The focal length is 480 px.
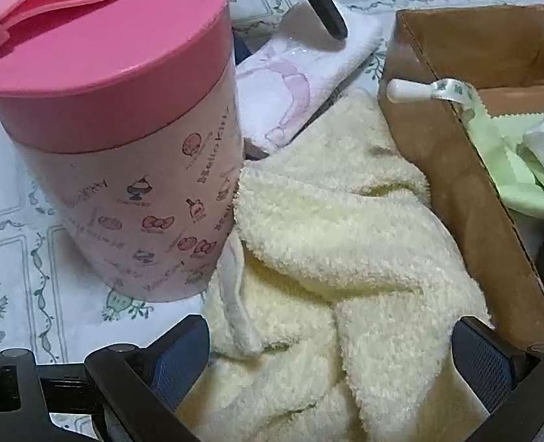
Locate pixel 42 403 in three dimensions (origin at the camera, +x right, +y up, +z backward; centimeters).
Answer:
(-3.9, -3.0, -7.0)

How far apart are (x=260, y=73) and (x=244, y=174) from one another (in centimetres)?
8.3

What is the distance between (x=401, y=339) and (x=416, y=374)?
0.012 metres

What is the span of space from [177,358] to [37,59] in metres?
0.078

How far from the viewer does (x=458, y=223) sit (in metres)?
0.179

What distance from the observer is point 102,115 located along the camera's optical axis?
0.370ft

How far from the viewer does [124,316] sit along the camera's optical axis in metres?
0.206

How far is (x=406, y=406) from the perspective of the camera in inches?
5.53

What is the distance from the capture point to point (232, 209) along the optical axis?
0.187 meters

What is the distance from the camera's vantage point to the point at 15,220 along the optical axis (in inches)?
9.00

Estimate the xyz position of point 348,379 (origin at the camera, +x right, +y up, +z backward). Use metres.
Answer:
(0.024, -0.051, -0.148)

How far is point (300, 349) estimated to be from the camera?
17.1cm

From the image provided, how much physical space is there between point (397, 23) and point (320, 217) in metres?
0.105

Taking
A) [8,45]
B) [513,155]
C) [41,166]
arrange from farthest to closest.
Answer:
[513,155] → [41,166] → [8,45]

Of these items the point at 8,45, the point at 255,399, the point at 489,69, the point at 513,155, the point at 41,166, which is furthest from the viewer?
the point at 489,69

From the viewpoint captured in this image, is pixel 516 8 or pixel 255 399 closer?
pixel 255 399

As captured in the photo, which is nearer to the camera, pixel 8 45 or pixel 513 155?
pixel 8 45

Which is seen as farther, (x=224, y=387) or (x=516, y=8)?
(x=516, y=8)

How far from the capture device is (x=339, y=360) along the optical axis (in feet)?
0.545

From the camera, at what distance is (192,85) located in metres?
0.123

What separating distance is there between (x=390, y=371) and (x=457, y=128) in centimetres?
9.3

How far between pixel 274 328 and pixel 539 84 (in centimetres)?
22.8

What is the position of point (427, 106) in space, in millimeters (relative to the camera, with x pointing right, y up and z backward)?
(64, 48, -191)
